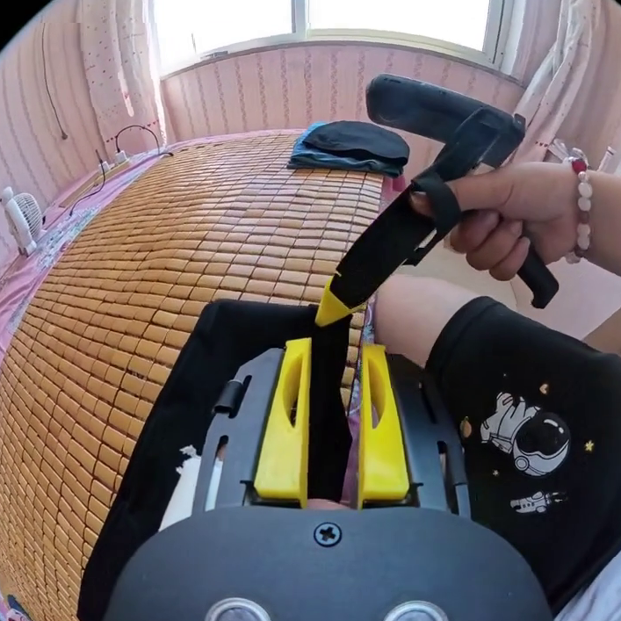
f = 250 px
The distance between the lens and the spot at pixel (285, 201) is 48.1 centimeters.
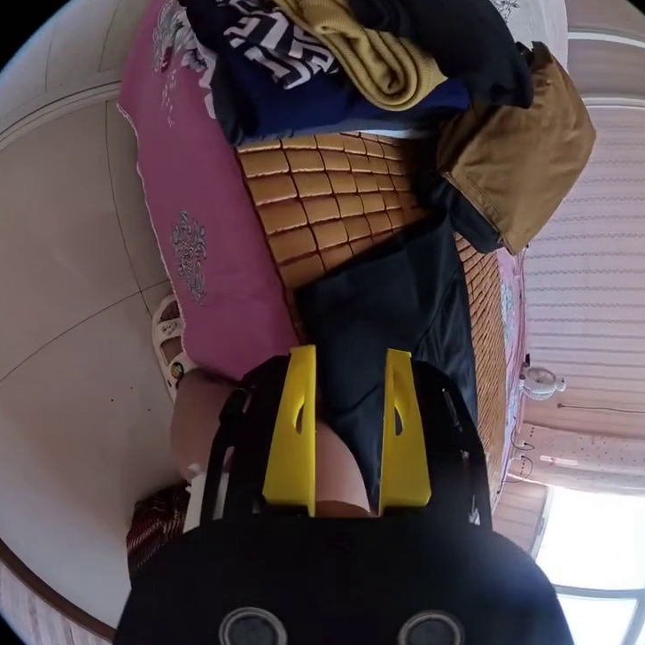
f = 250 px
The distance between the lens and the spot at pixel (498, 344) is 77.1 centimeters.
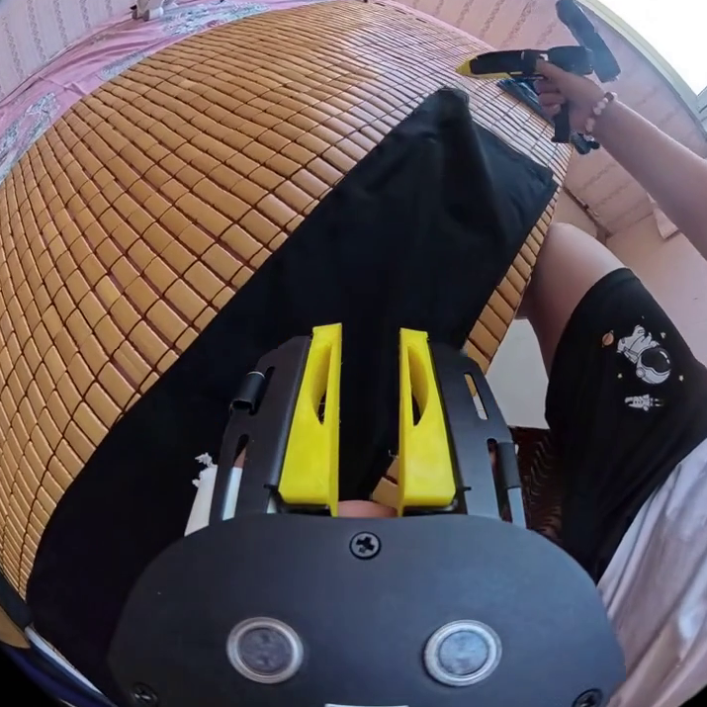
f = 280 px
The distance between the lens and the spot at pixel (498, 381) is 98.6 centimeters.
